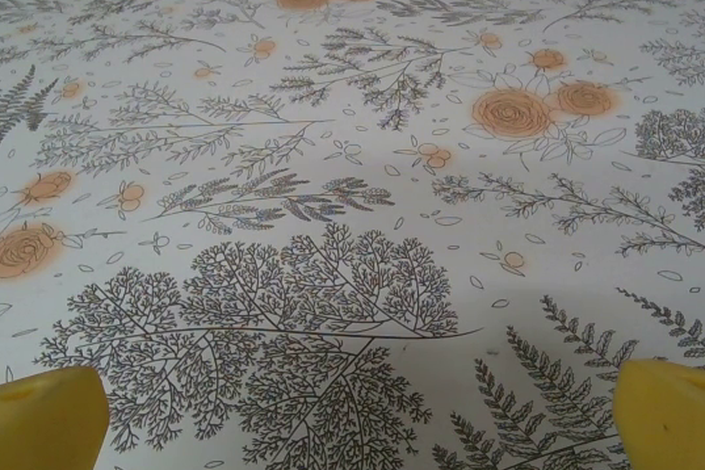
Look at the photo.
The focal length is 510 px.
- Under 150 millimetres from my fingertips to the orange flower at pixel 506,113?
Options: Yes | No
- No
